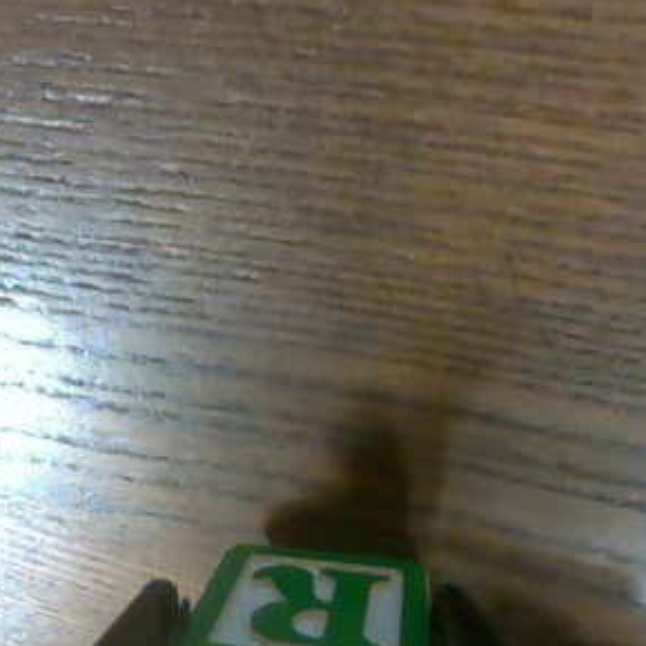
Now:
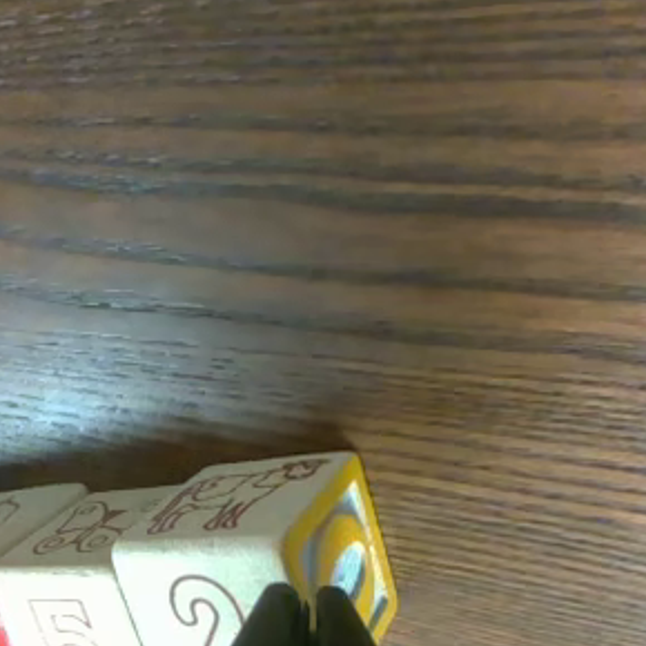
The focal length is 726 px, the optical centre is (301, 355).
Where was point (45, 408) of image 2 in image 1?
out of view
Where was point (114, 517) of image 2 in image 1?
out of view
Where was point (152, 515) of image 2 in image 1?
out of view
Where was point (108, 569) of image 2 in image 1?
out of view
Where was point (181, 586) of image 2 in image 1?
out of view
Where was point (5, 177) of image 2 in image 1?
out of view
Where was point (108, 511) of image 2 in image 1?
out of view
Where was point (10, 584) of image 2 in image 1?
out of view
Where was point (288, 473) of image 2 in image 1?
out of view
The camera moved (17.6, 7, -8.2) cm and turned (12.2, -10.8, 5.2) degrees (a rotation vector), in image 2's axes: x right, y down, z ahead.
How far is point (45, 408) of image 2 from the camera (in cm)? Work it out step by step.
Same point in image 1: out of view, so can't triangulate
Estimated depth ≈ 14.9 cm
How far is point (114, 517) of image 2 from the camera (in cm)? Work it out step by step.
Same point in image 1: out of view, so can't triangulate
Estimated depth ≈ 13.5 cm
